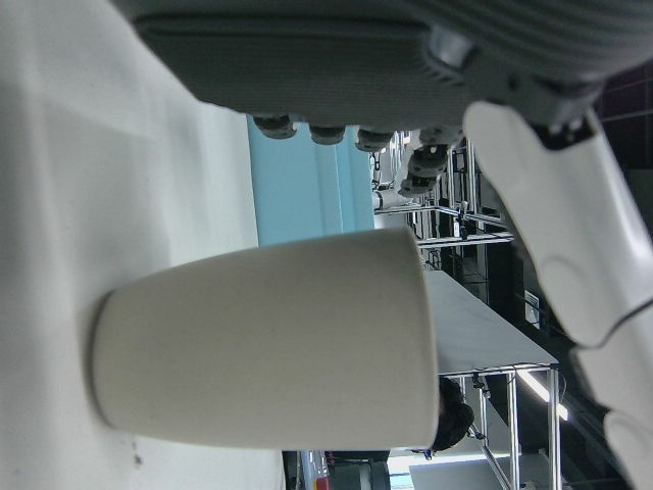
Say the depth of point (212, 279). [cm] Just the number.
14.7
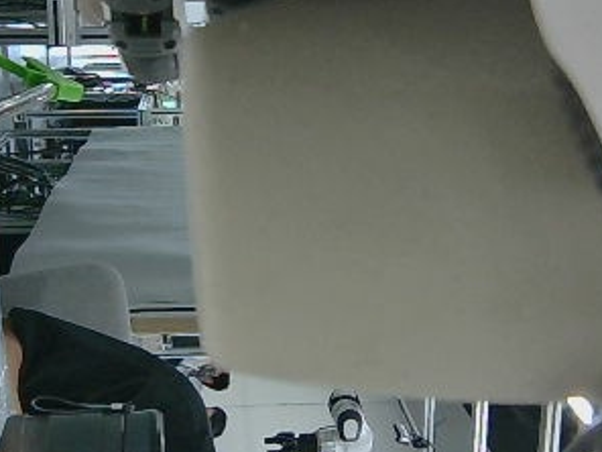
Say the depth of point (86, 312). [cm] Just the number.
170.7
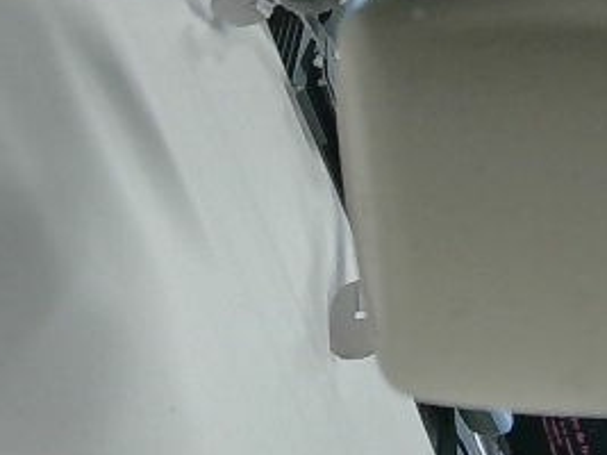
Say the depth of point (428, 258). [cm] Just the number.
11.3
